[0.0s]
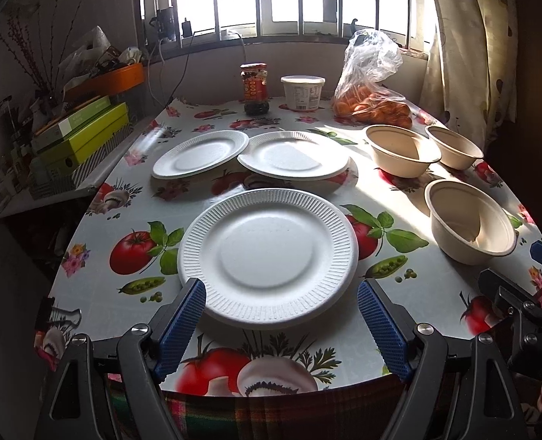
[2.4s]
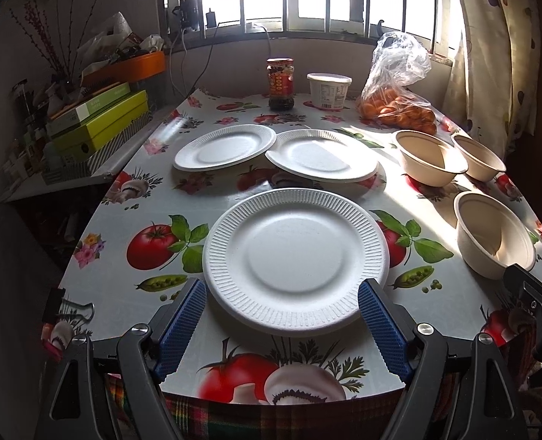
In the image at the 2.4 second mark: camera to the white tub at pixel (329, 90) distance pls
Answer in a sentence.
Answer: It's 51.2 cm away.
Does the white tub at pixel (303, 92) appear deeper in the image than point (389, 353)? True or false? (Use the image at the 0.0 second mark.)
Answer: True
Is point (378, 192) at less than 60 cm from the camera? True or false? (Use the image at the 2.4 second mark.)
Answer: True
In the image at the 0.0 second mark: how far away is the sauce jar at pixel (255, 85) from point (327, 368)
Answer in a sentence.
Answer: That's roughly 58.1 cm.
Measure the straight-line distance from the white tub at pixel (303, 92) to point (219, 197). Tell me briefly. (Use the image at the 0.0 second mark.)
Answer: Roughly 40.5 cm.
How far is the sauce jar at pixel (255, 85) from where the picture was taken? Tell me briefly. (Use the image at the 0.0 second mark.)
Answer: Around 51.1 cm.
